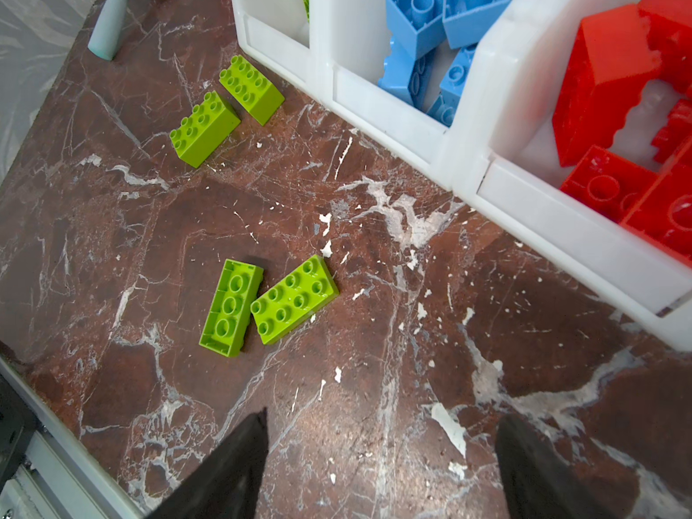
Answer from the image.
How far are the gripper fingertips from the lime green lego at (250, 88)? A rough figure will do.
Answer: About 28 centimetres.
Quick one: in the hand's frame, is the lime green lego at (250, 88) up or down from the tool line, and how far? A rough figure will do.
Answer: Move the gripper 9 centimetres up.
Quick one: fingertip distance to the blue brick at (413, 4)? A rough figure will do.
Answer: approx 20 centimetres
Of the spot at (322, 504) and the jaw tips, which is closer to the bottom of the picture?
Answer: The spot at (322, 504) is closer to the bottom edge than the jaw tips.
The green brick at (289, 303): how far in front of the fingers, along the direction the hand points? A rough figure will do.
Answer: Around 12 centimetres forward.
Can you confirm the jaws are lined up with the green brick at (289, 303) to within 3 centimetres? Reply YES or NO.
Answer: NO
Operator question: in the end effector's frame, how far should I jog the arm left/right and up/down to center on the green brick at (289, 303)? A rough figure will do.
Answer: It's 6 centimetres left and 4 centimetres down.
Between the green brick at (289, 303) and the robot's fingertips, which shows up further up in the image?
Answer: The green brick at (289, 303) is further up in the image.
